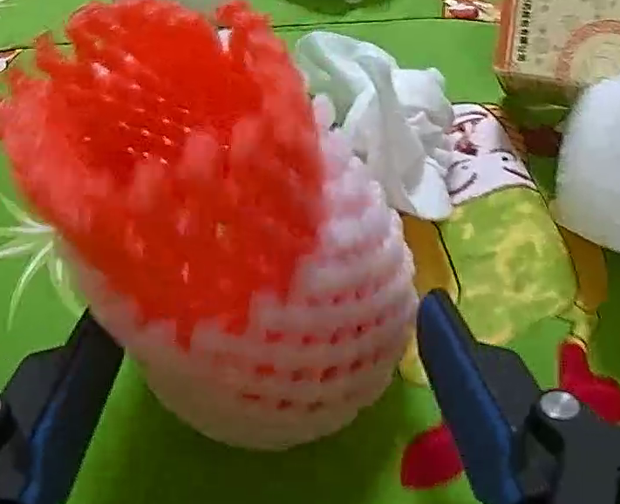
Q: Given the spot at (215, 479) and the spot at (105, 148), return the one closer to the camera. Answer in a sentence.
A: The closer one is the spot at (105, 148).
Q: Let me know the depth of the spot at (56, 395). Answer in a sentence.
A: The camera is 8 cm from the spot at (56, 395).
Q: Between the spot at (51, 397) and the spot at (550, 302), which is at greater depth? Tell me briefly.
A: The spot at (550, 302), I'd say.
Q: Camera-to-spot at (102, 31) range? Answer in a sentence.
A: It's roughly 7 cm from the lens.
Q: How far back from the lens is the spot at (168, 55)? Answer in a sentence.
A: It's roughly 7 cm from the lens.
